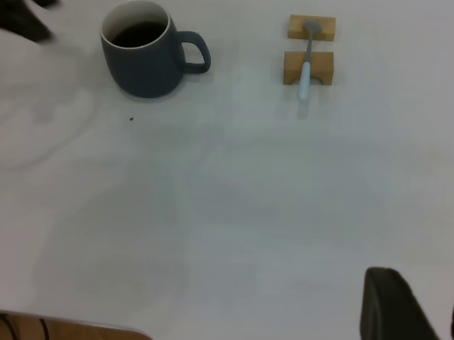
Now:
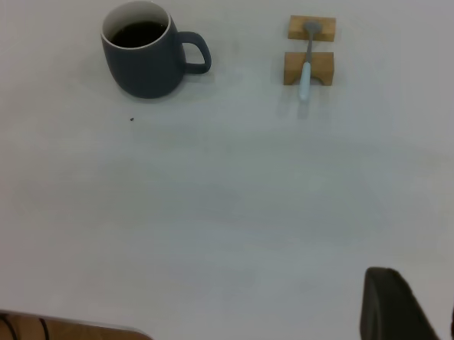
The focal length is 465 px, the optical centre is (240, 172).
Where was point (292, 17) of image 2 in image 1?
[292, 16]
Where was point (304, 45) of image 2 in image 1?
[304, 44]
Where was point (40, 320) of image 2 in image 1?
[39, 320]
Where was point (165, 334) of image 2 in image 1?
[164, 334]
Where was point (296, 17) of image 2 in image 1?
[295, 17]
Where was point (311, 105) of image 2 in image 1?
[311, 105]
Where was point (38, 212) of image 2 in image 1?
[38, 212]
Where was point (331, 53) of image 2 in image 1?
[331, 53]
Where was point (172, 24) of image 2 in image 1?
[171, 23]
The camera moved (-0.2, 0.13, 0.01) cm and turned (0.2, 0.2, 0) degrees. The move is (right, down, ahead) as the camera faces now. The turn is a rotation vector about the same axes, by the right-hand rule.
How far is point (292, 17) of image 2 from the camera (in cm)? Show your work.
In image 1: (292, 16)
Lens distortion: small
Corrected for the turn = (292, 16) rotated by (-0.2, -0.2, 0) degrees = (290, 18)
Disparity in x = 290 - 292 = -2 px, too small to triangulate
Estimated depth ≈ 61.9 cm
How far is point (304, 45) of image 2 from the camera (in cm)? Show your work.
In image 1: (304, 44)
Lens distortion: small
Corrected for the turn = (304, 44) rotated by (-0.2, -0.2, 0) degrees = (302, 46)
Disparity in x = 302 - 304 = -2 px, too small to triangulate
Estimated depth ≈ 61.7 cm
